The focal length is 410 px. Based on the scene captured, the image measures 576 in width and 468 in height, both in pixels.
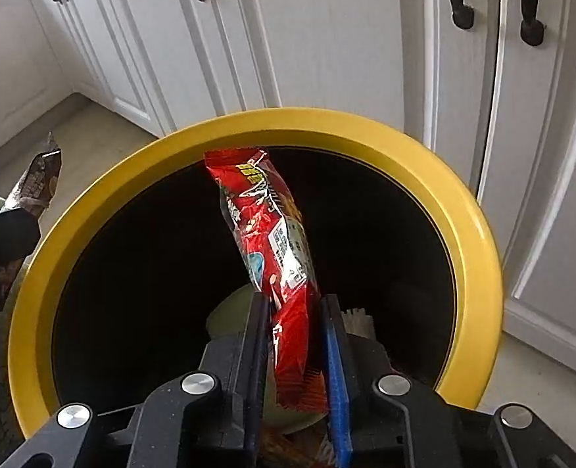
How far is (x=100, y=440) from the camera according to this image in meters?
0.07

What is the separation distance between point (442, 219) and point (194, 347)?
26.5cm

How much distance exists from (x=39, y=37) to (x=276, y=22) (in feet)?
4.36

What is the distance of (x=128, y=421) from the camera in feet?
0.25

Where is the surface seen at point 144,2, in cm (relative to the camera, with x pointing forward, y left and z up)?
(61.9, 26.7, 42.1)

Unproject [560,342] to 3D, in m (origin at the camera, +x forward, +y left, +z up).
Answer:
(0.455, -0.377, -0.158)

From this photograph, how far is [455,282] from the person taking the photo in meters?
0.18

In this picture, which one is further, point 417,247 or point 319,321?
point 417,247

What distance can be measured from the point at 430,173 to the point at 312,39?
11.60 inches

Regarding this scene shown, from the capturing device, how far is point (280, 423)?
0.992 feet

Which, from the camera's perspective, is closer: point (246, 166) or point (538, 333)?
point (246, 166)

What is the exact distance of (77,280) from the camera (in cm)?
24.4

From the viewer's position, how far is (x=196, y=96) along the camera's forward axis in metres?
0.73

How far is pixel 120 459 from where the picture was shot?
67 mm

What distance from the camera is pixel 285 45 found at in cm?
46.7

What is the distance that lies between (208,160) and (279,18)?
0.36 metres

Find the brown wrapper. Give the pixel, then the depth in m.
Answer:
(35,184), 0.139 m

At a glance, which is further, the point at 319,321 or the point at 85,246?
the point at 85,246
